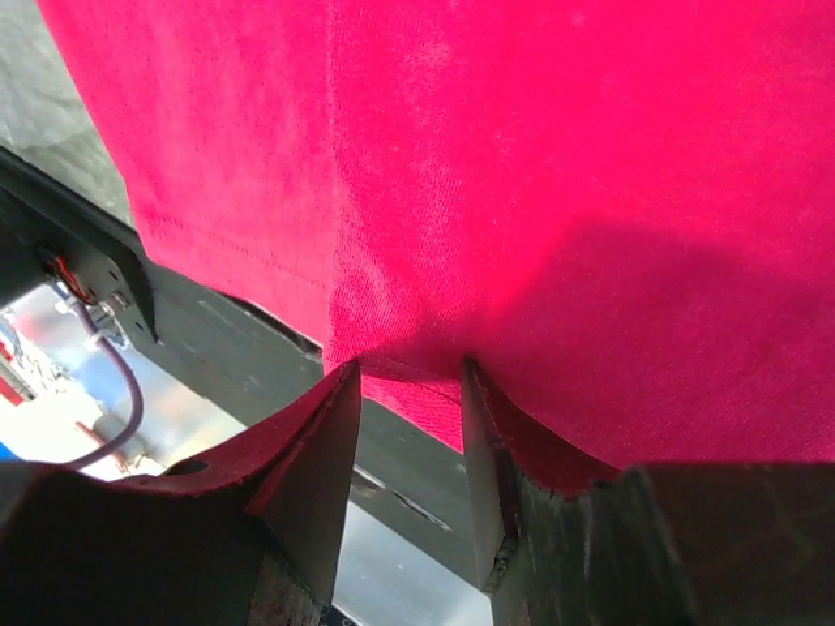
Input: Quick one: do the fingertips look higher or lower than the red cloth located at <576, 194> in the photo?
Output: lower
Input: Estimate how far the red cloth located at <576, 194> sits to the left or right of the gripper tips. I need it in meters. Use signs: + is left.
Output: -0.033
